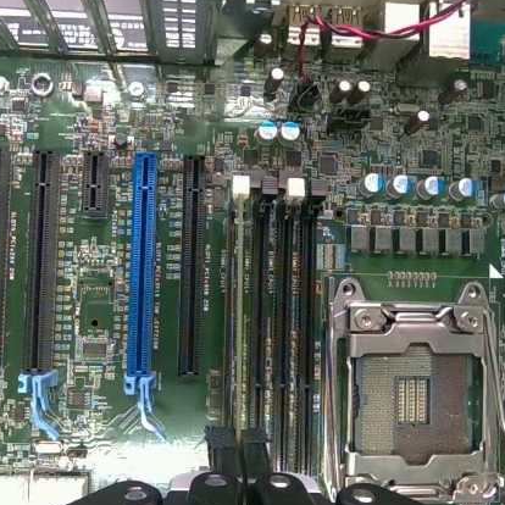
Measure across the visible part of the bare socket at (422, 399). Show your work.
Physical span ~ 7.9 cm
Edges: (323, 395), (503, 403)
Apparent span = sqrt((503 - 323)**2 + (403 - 395)**2) = 180 px
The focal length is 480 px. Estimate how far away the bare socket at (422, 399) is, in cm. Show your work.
Depth = focal length * physical span / apparent span = 480 * 7.9 / 180 = 21.1 cm
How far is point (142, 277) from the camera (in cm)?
19.6
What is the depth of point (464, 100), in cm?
21.5
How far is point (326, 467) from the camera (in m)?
0.201
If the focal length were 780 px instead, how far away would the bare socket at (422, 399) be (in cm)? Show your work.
Depth = focal length * physical span / apparent span = 780 * 7.9 / 180 = 34.2 cm
